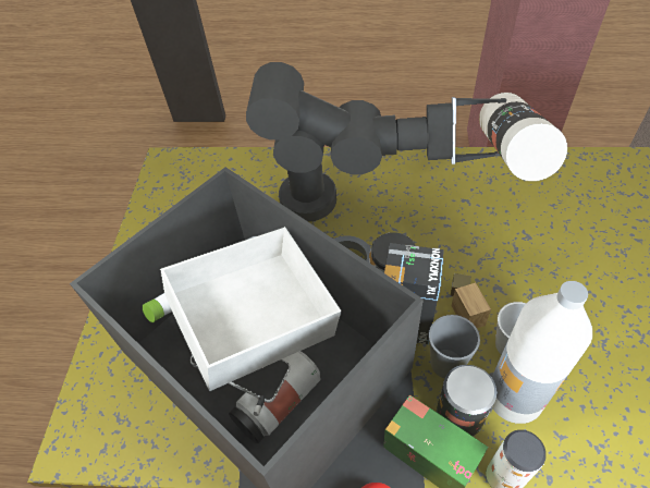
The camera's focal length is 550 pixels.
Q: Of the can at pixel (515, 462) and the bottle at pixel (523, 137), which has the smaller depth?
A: The can
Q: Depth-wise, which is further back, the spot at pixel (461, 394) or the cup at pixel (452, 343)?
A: The cup at pixel (452, 343)
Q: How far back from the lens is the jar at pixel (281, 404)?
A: About 82.5 centimeters
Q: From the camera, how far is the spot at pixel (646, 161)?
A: About 116.4 centimeters
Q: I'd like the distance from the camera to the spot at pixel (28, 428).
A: About 186.4 centimeters
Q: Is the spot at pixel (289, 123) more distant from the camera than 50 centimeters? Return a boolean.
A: True
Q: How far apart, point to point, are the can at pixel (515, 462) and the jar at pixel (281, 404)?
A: About 33.6 centimeters
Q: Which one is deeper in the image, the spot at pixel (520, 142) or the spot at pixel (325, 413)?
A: The spot at pixel (520, 142)
